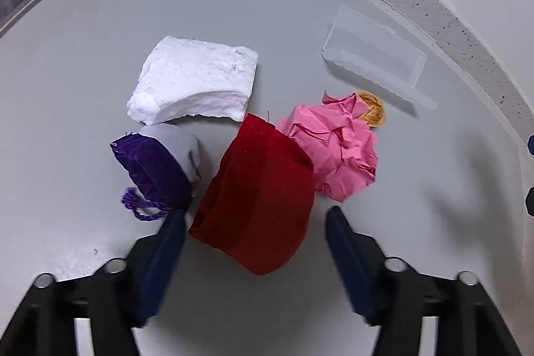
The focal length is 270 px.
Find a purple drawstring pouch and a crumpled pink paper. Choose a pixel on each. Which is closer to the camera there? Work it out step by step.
Purple drawstring pouch: pixel (156, 167), depth ≈ 11.8 cm
Crumpled pink paper: pixel (334, 147), depth ≈ 14.4 cm
Comparison: 11.8 < 14.4
Answer: purple drawstring pouch
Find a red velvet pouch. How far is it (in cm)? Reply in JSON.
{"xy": [261, 194], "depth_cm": 10.5}
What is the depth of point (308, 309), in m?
0.139
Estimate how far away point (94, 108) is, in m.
0.148
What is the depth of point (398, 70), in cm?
24.9
